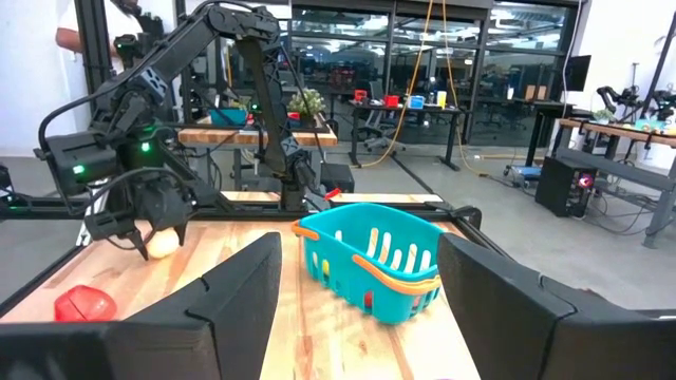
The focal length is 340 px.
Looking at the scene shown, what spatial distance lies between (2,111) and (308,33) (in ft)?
11.43

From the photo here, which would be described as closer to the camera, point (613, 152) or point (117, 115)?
point (117, 115)

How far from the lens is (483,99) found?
15.858ft

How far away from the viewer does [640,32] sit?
348.4 cm

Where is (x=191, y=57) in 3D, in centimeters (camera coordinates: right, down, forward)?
(-22.0, -19.7, 51.0)

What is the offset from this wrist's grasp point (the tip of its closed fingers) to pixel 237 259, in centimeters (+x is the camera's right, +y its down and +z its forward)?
(-3.5, -0.1, -2.6)

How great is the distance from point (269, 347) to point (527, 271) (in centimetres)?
38.8

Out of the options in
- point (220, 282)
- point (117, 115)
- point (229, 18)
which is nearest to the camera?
point (220, 282)

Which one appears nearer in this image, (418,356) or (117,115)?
(418,356)

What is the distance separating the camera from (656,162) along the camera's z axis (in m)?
3.21

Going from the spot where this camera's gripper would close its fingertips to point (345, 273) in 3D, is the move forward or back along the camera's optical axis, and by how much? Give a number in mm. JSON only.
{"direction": "forward", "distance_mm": 376}

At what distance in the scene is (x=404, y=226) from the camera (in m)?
0.58

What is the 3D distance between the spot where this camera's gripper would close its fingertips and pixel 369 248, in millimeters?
531

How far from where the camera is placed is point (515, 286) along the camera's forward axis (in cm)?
7.0

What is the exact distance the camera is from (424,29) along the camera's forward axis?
4.57 metres

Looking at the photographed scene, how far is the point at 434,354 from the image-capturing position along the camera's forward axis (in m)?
0.41

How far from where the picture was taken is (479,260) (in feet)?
0.28

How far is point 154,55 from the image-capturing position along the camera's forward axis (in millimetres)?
487

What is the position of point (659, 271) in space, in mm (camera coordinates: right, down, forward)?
(2270, 589, 2396)

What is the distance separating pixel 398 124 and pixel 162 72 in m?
4.59

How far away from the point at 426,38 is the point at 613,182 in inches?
109.91

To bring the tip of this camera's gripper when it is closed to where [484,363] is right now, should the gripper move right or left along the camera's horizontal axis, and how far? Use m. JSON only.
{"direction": "right", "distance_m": 0.025}

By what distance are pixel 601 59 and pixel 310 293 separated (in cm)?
472.6

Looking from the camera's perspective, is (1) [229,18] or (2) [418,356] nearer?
(2) [418,356]

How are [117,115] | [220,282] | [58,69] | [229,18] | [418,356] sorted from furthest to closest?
[58,69], [229,18], [117,115], [418,356], [220,282]

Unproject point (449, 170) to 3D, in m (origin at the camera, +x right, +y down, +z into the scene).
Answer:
(1.503, -0.248, 4.646)

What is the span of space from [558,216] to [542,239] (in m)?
0.68
